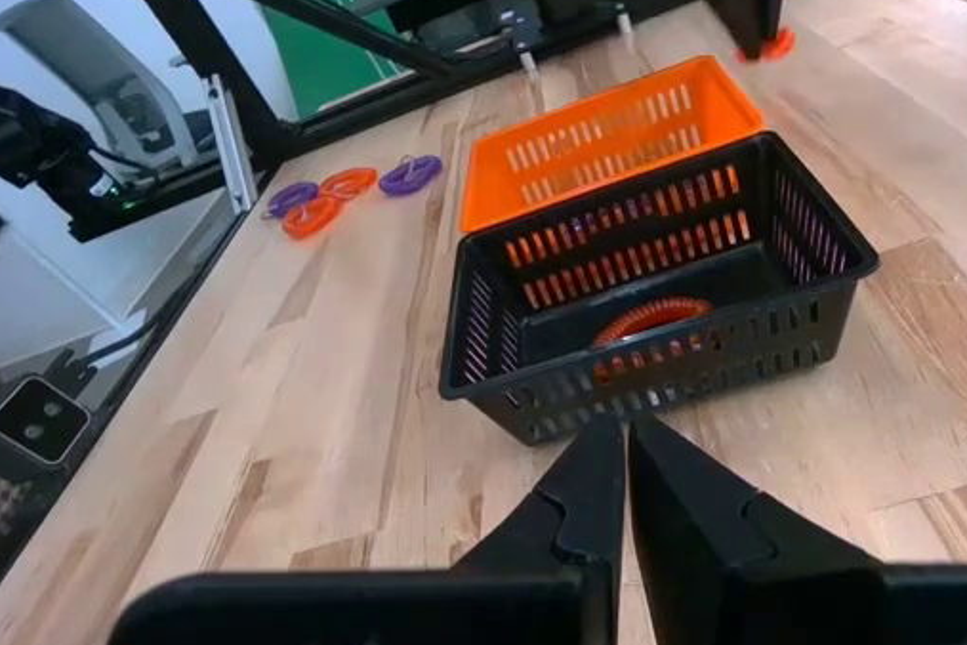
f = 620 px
(1) how far is it the black bin at <721, 231> to the orange bin at <674, 113>
In cm, please. Just the number.
Solution: 11.4
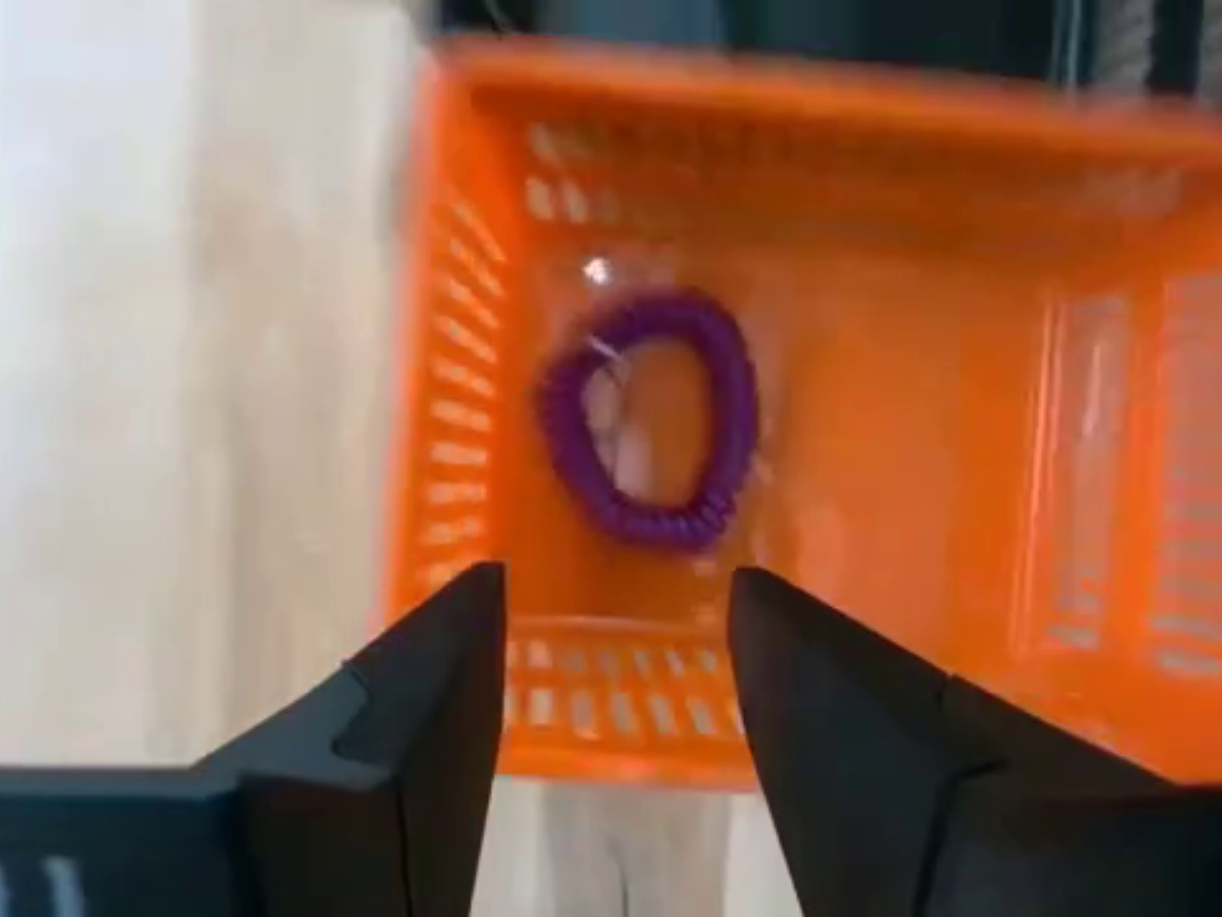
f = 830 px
(2) how far is it the orange bin at <1019, 268> to the purple spring keychain at <681, 317>
In cm, please. Just the number.
Solution: 8.2
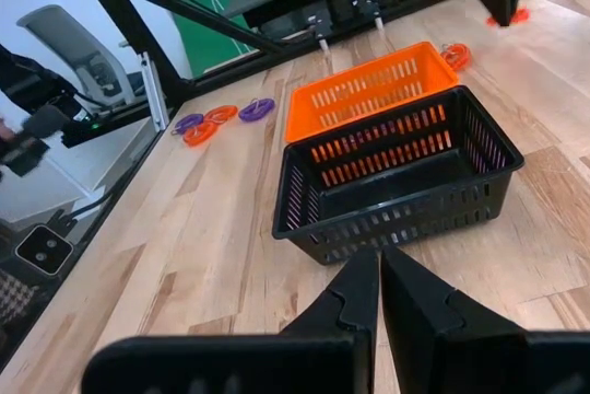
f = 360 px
(3) how far is it the orange bin at <406, 76> to the black bin at <392, 180>
In cm, please. Just the number.
Solution: 13.8
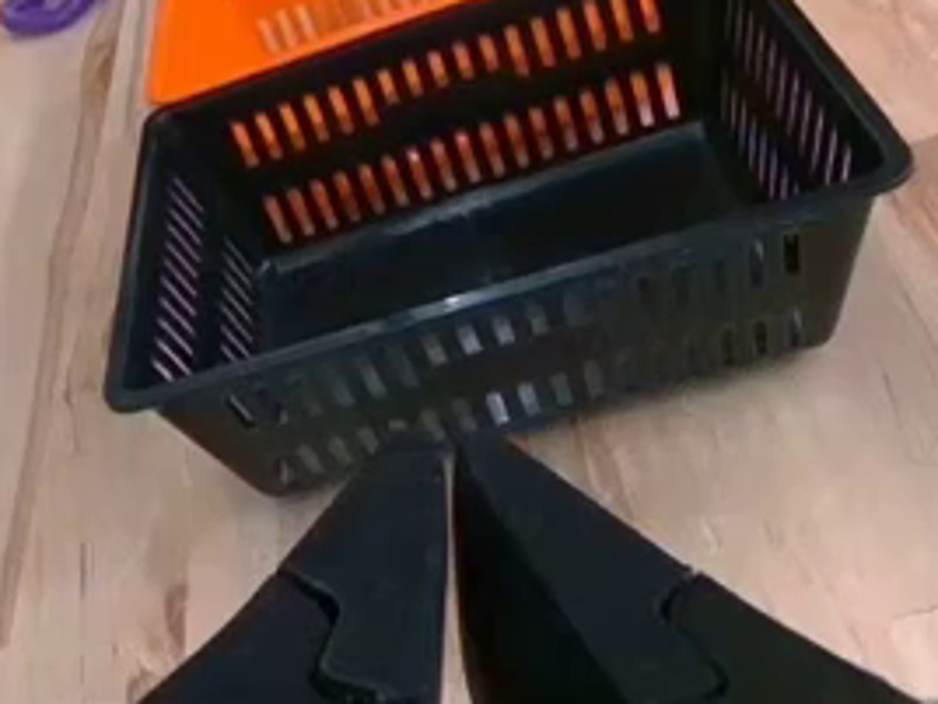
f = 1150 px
(4) how far is it the black bin at <509, 218> to the purple spring keychain at <47, 8>
In cm, please. Just the number.
Solution: 30.7
